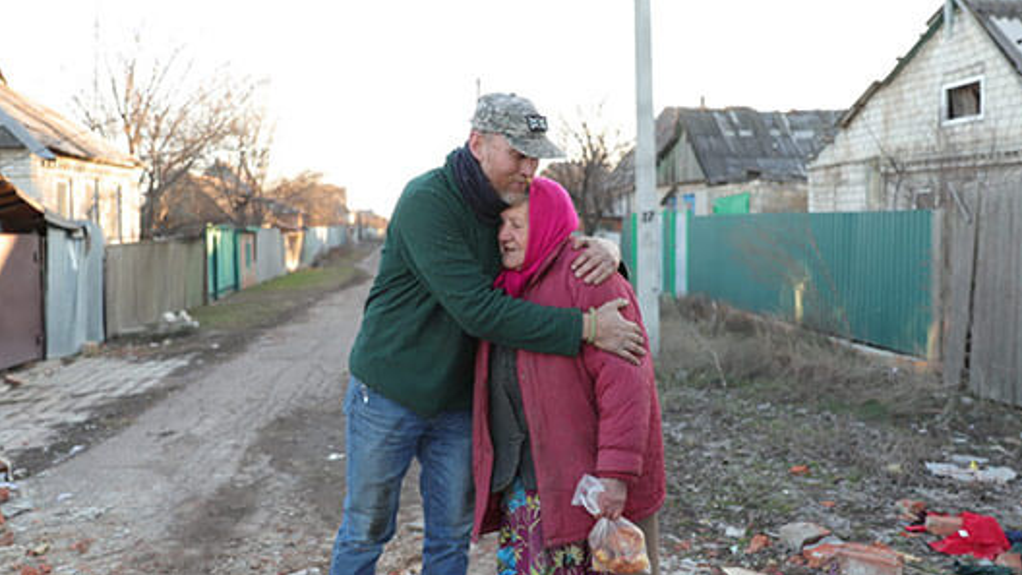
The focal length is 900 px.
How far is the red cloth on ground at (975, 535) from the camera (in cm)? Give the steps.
Opposite edges: (932, 541), (1009, 549)
Actual span ≈ 37.3 cm
Span in the image = √((1009 − 932)² + (549 − 541)²) = 77 px
Depth = focal length × actual span ÷ span in the image = 900 × 37.3 ÷ 77 = 436.0 cm
